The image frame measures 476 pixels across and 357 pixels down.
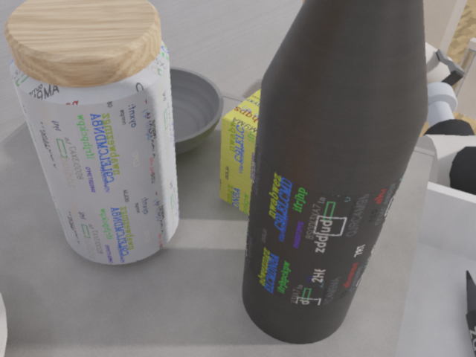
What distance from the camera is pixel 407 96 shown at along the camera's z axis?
5.99 inches

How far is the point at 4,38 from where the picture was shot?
621 millimetres

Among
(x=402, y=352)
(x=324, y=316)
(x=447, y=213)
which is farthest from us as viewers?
(x=447, y=213)

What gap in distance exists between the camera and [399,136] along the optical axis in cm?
15.7

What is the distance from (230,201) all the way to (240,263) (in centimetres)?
4.6

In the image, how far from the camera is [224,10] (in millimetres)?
872

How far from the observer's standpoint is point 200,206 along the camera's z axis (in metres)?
0.32

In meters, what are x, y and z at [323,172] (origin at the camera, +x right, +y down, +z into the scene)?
(0.029, -0.002, 0.165)

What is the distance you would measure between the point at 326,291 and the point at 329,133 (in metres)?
0.09

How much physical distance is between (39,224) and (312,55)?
22.1 cm

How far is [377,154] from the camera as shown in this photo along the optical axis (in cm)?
15.8

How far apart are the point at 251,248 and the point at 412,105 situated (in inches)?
4.07

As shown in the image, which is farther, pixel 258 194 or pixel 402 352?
pixel 402 352

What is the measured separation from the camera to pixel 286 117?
0.527ft

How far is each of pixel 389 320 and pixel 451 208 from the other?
0.469 feet

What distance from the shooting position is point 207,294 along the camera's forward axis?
0.27 m

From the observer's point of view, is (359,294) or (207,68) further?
(207,68)

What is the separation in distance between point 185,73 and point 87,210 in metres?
0.17

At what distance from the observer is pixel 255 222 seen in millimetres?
211

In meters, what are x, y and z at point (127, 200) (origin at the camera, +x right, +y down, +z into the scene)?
(-0.055, 0.011, 0.241)

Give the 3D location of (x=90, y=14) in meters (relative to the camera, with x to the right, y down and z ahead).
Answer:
(-0.063, -0.070, 0.207)

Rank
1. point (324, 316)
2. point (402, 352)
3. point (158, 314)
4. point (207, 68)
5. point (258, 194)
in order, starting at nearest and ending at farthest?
point (258, 194)
point (324, 316)
point (158, 314)
point (402, 352)
point (207, 68)

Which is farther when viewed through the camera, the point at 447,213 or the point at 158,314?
the point at 447,213
